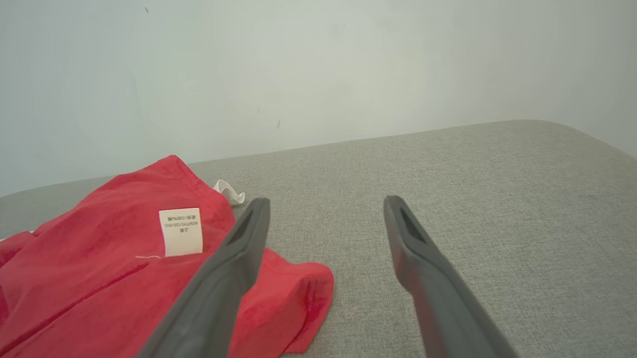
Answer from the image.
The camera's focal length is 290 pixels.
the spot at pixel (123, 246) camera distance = 19.8cm.
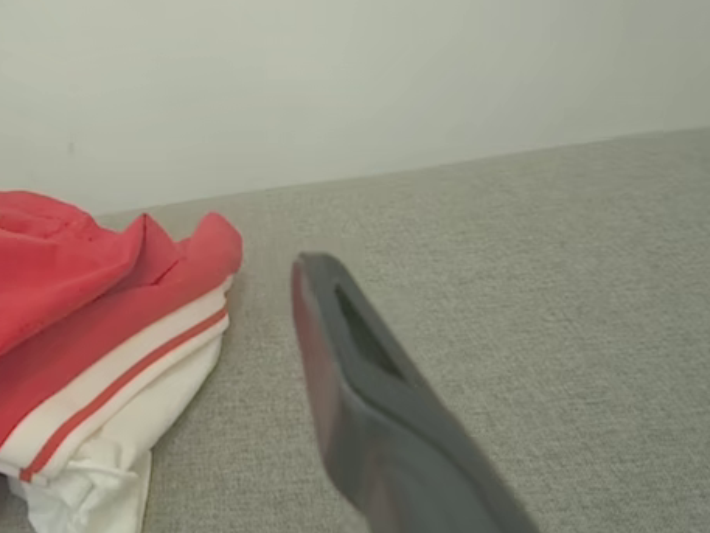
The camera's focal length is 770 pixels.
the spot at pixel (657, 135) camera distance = 53.7cm.
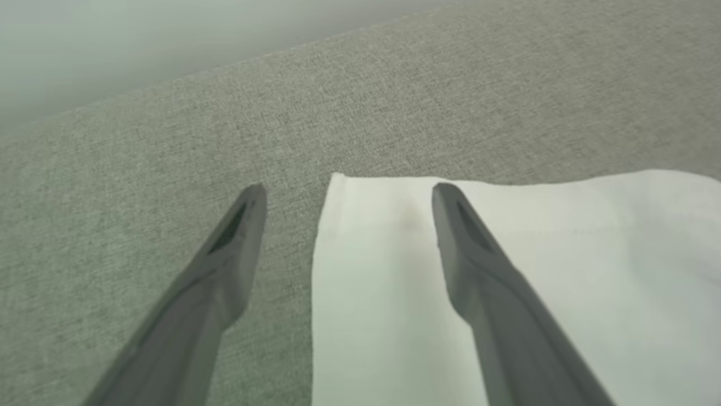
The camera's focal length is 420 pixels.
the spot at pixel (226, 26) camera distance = 30.3cm.
